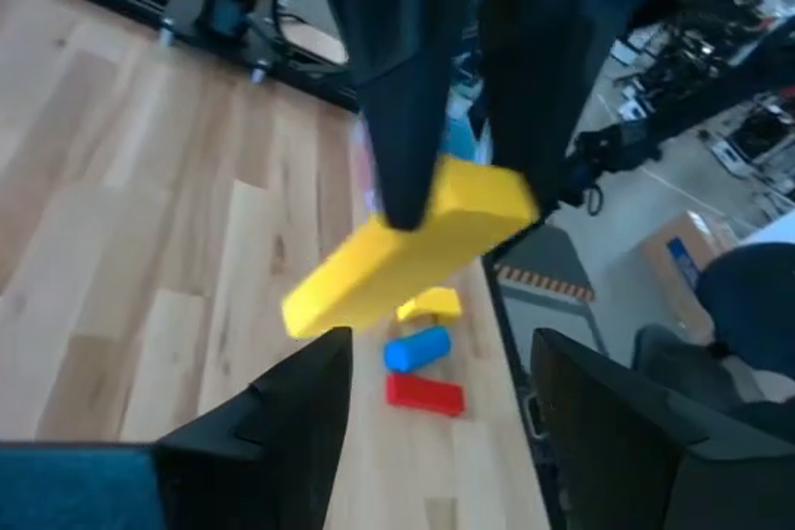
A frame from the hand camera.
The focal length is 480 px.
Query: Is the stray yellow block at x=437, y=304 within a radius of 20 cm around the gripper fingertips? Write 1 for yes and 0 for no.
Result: 0
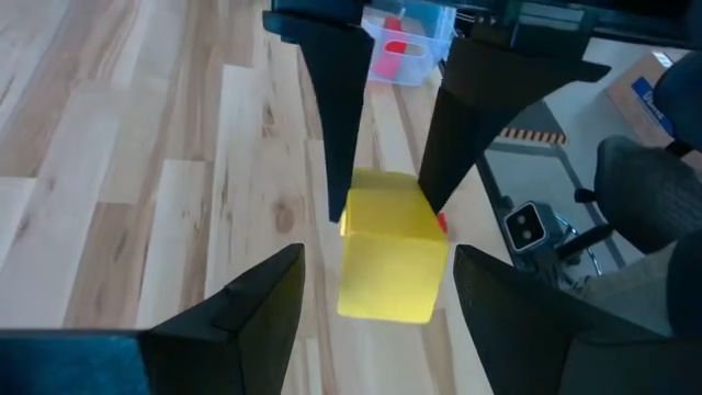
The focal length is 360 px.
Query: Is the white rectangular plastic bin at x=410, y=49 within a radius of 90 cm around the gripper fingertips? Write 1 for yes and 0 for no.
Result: 1
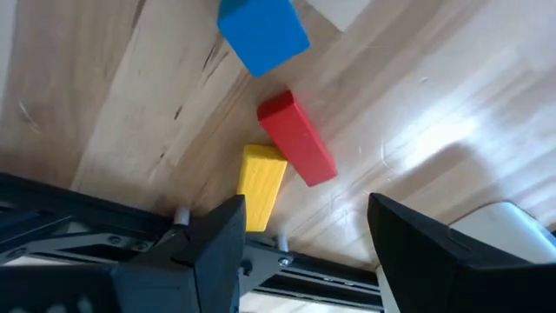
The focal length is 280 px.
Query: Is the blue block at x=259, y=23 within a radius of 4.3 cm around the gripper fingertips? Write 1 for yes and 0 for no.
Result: 0
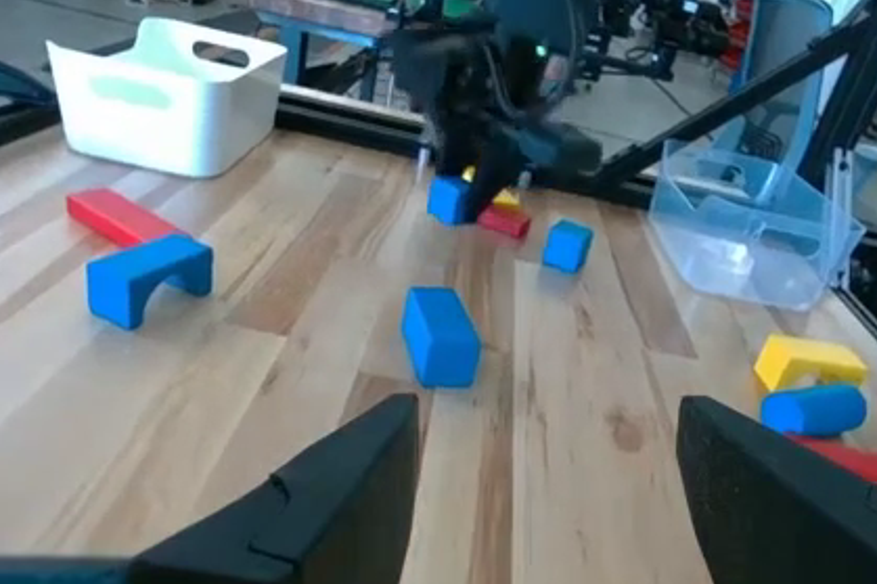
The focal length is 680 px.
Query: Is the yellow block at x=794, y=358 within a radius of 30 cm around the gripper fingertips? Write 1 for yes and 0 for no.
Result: 0
